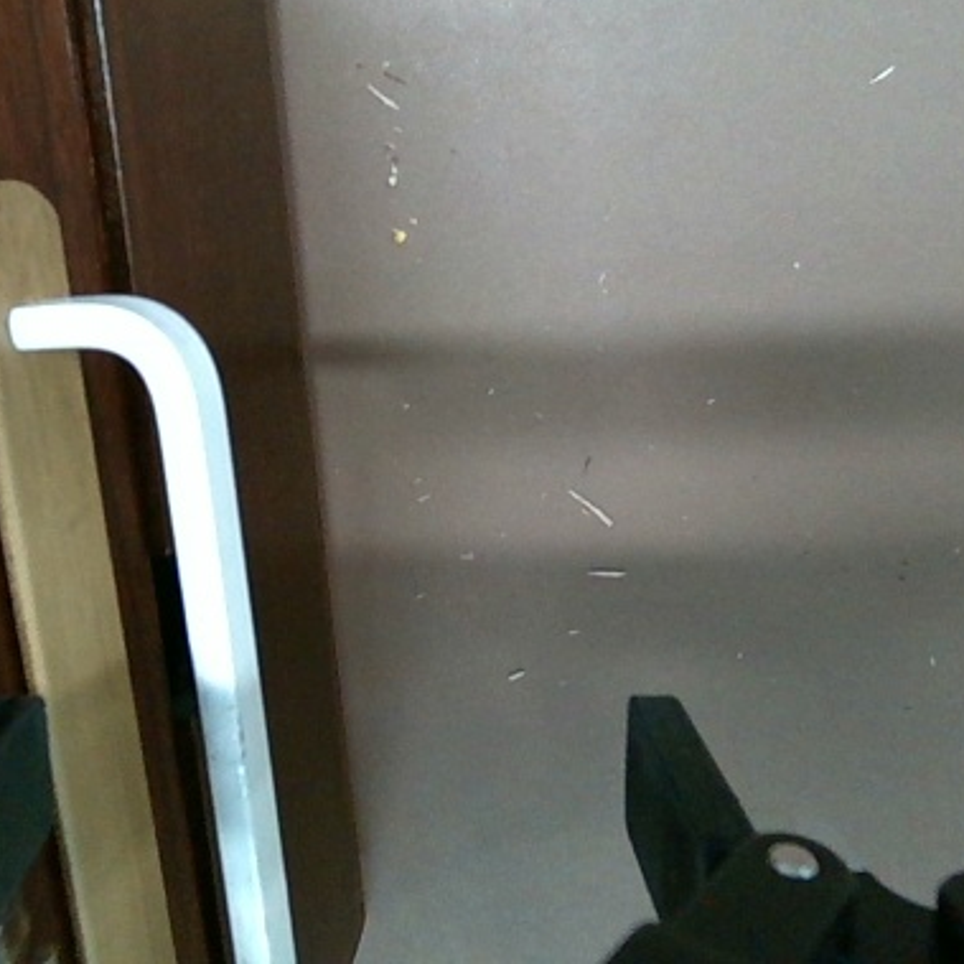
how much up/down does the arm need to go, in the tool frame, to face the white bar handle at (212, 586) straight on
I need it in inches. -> It's 1.0 inches up.
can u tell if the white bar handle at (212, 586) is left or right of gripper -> Left, judging by the image.
